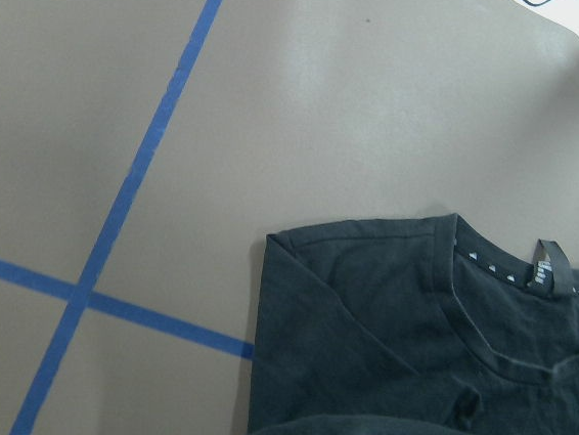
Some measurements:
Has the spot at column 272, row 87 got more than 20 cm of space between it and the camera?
Yes
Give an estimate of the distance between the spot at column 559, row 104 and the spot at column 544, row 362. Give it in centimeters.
24.8 cm
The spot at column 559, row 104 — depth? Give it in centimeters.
46.0 cm
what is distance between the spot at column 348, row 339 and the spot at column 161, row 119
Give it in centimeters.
19.5 cm
